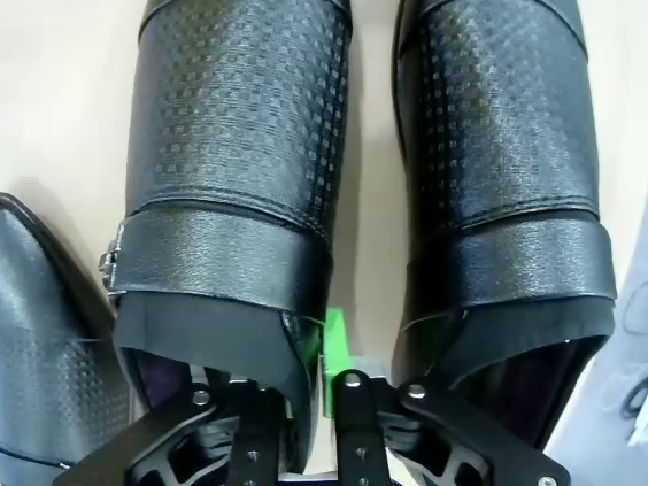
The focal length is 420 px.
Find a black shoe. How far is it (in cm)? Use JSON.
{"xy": [217, 268], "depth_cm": 10.3}
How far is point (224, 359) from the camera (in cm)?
9.5
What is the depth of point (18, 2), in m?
0.159
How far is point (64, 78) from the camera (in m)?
0.173
